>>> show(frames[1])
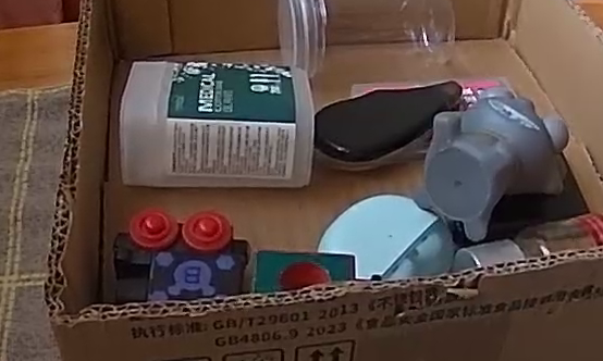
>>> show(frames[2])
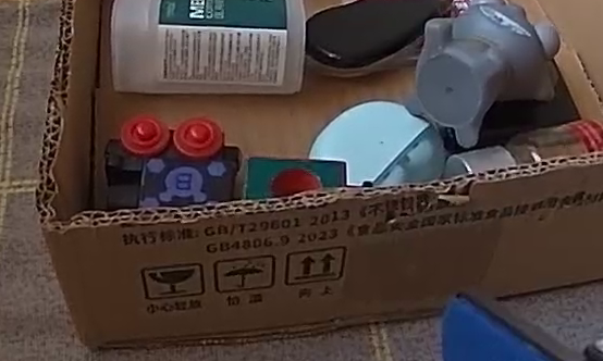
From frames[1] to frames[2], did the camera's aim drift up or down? down
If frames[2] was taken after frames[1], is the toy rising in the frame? yes
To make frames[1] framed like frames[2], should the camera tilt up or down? down
